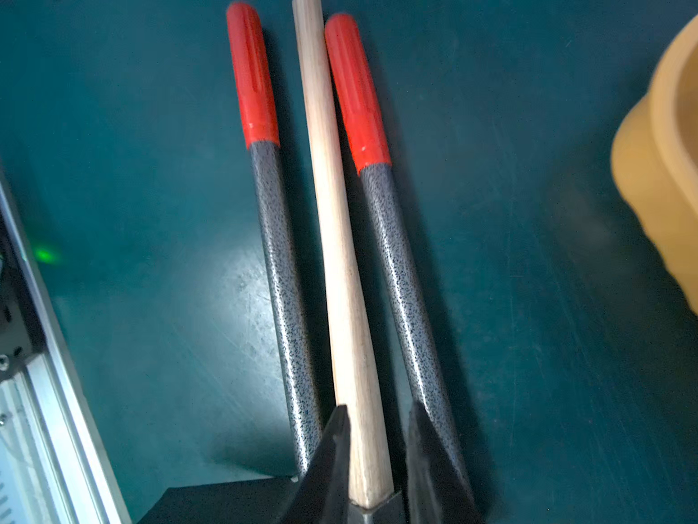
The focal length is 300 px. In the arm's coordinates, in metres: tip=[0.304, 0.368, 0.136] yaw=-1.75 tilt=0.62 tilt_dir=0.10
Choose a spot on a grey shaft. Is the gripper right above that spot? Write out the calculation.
Grey shaft: at (377, 177)
Spot straight below the gripper: (403, 368)
Offset right in the image ≈ -0.016 m
Offset up in the image ≈ 0.119 m
Image right, in the arm's axes = (cos(yaw), sin(yaw)) = (cos(-1.75), sin(-1.75)) = (-0.178, -0.984)
Image up, in the arm's axes = (-sin(yaw), cos(yaw)) = (0.984, -0.178)
Move = offset right × image right + offset up × image up = -0.016 × (-0.178, -0.984) + 0.119 × (0.984, -0.178) = (0.120, -0.005) m
Target = tip + move = (0.304, 0.368) + (0.120, -0.005) = (0.424, 0.363) m
Length of the move = √(0.120² + (-0.005)²) = 0.120 m
Lined up (within 0.02 m)? 0.120 ≥ 0.02, so no
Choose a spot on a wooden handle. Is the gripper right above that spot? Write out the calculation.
Wooden handle: at (356, 380)
Spot straight below the gripper: (403, 368)
Offset right in the image ≈ -0.029 m
Offset up in the image ≈ -0.006 m
Image right, in the arm's axes = (cos(yaw), sin(yaw)) = (cos(-1.75), sin(-1.75)) = (-0.178, -0.984)
Image up, in the arm's axes = (-sin(yaw), cos(yaw)) = (0.984, -0.178)
Move = offset right × image right + offset up × image up = -0.029 × (-0.178, -0.984) + (-0.006) × (0.984, -0.178) = (-0.001, 0.030) m
Target = tip + move = (0.304, 0.368) + (-0.001, 0.030) = (0.303, 0.398) m
Length of the move = √((-0.001)² + 0.030²) = 0.030 m
Lined up (within 0.02 m)? 0.030 ≥ 0.02, so no
